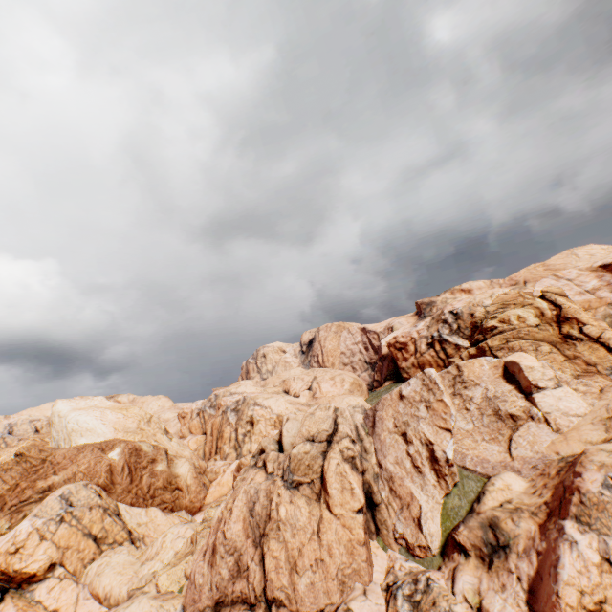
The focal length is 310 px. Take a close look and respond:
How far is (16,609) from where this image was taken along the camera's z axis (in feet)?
74.6

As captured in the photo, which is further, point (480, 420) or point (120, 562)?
point (120, 562)

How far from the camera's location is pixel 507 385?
17234mm

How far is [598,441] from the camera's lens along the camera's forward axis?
1330cm

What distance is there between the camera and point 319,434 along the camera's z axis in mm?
18188

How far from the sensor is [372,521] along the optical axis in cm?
1597

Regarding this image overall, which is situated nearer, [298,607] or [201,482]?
[298,607]

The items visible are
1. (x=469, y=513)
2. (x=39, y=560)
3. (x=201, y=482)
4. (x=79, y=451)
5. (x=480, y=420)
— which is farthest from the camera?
(x=201, y=482)

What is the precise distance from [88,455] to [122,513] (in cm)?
771

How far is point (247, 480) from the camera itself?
62.1 feet

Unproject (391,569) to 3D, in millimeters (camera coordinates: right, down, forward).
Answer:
(3795, 11683, 13570)

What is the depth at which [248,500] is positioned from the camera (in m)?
17.9

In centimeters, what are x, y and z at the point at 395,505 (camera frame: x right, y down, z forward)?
(463, 1032, 1584)

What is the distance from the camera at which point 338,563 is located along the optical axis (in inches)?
552

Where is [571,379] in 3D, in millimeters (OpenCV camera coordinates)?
(13929, 3840, 16062)

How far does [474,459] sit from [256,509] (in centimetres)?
1231

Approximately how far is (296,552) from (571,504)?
472 inches

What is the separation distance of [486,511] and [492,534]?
93cm

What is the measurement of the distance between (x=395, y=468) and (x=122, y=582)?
24.4 m

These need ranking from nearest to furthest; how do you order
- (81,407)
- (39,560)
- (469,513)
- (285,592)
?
(469,513) → (285,592) → (39,560) → (81,407)

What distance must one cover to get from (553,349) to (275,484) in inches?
723

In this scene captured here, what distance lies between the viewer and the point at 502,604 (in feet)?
32.5

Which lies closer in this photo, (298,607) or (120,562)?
(298,607)
